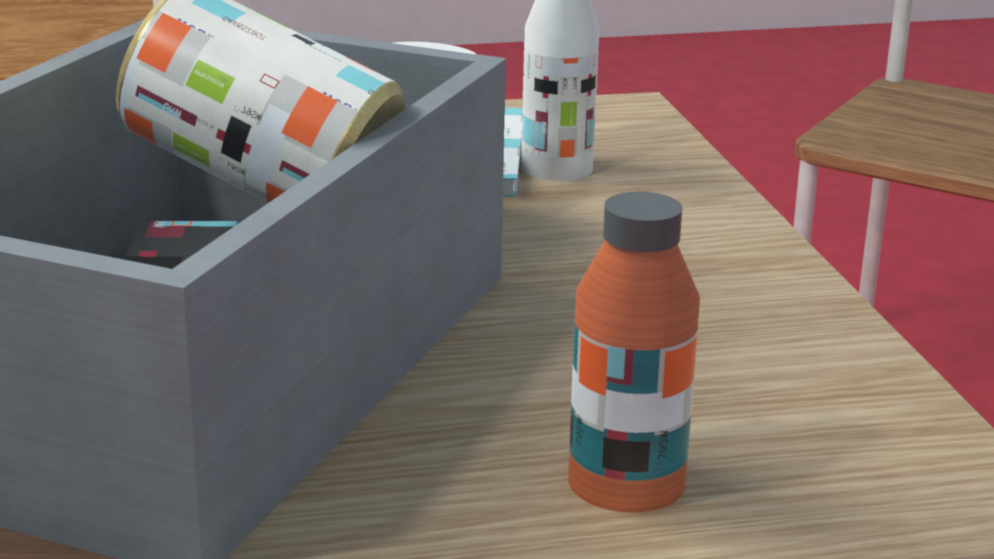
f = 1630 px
Depth estimate for the bottle at (634, 360), please. Give it in inches. Format: JSON
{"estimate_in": 24.6}

Do you think the can at (246, 95) or the spot at (765, 185) is closer to the camera? Format: JSON
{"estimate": "can at (246, 95)"}

ok so the spot at (505, 198) and the spot at (730, 61), which one is further away from the camera in this shot
Format: JSON
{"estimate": "spot at (730, 61)"}

